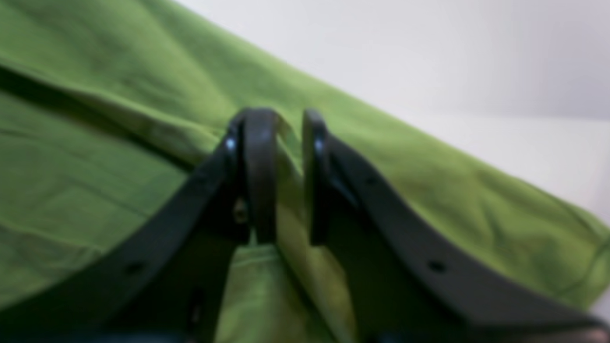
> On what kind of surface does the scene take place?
The scene takes place on a plain, pale whitish-grey surface.
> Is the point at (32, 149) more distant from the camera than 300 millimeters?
No.
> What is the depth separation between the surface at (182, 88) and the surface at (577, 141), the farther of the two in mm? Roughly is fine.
75 millimeters.
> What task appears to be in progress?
The gripper appears to be handling a piece of cloth, possibly to fold or pick it up.
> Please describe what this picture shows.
The picture shows the two dark fingers of a gripper at a piece of green fabric with folds in it, which lies on a pale, plain surface.
